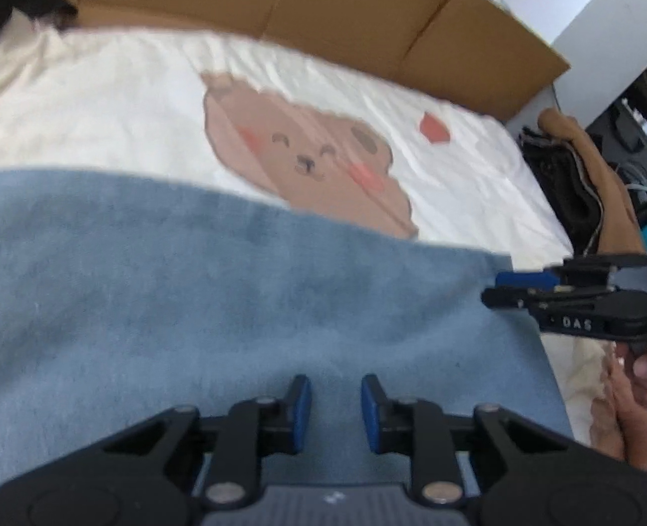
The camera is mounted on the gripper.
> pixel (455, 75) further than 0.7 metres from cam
no
